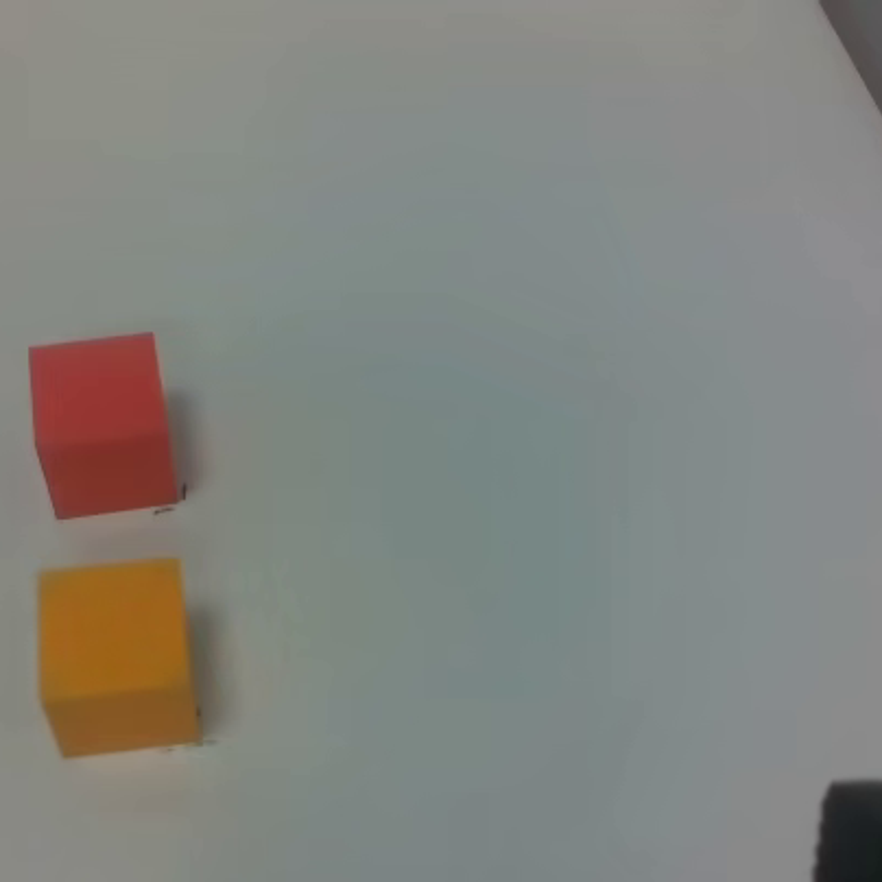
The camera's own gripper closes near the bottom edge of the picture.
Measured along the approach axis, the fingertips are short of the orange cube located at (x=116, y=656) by 21.5cm.
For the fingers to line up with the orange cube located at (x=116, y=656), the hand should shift 5.4cm left.
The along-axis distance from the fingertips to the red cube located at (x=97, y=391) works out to 29.0cm.
